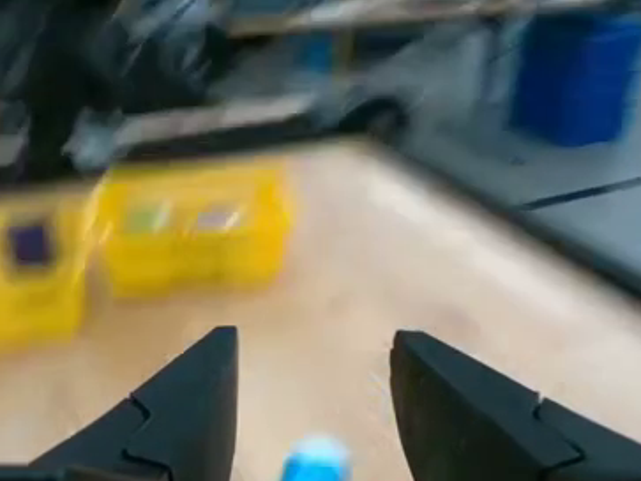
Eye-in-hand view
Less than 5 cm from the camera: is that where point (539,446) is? No
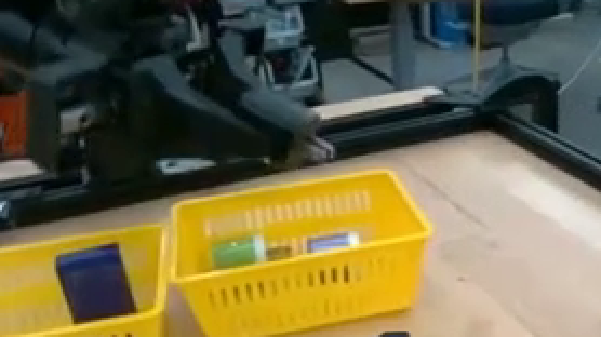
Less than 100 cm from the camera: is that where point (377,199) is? Yes
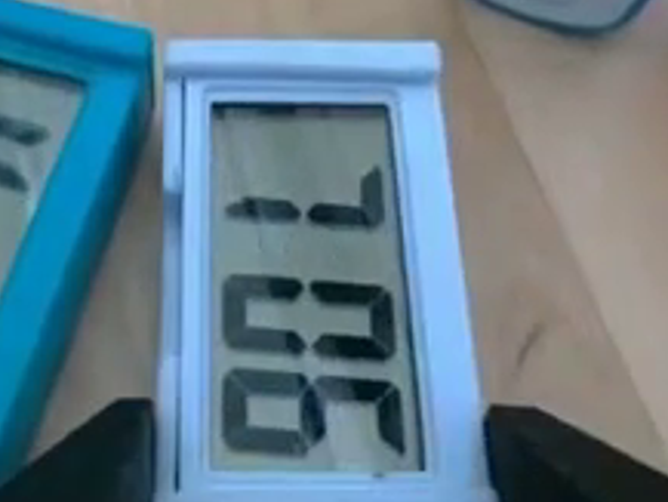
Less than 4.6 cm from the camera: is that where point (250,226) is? No
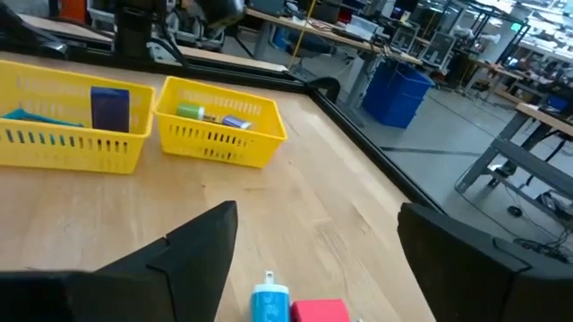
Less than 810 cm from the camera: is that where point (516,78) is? Yes
